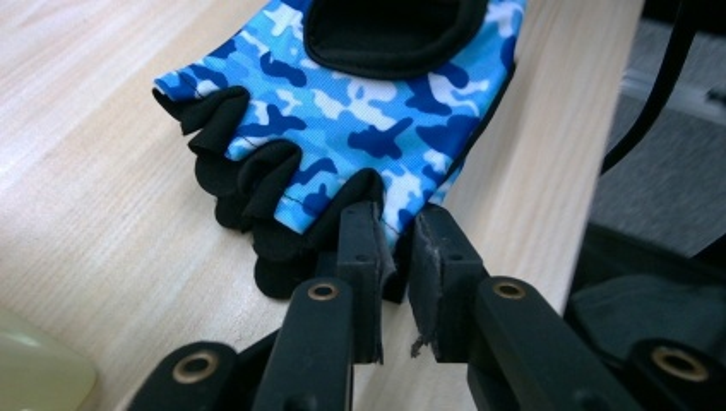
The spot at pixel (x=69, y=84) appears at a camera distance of 0.159 m.
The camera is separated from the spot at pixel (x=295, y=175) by 0.092 m.
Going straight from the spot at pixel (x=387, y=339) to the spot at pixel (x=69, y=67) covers 0.179 m.
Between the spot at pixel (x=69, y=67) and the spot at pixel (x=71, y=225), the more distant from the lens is the spot at pixel (x=69, y=67).
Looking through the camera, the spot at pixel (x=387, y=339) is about 0.112 m away.
